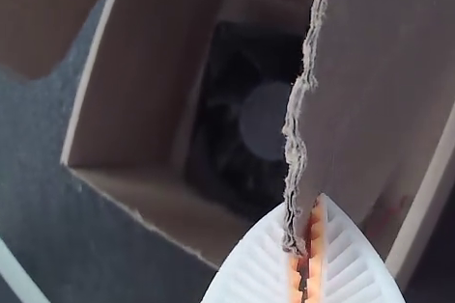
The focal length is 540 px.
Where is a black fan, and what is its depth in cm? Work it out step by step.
Location: (253, 68)
Edges: (232, 208), (258, 27)
Size in pixels = √((258 − 232)² + (208 − 27)²) = 183 px
True size ≈ 9.8 cm
Distance from the camera = focal length × true size / size in pixels = 540 × 9.8 / 183 = 28.9 cm
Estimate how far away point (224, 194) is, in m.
0.287
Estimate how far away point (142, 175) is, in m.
0.286
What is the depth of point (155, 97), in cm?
29.0
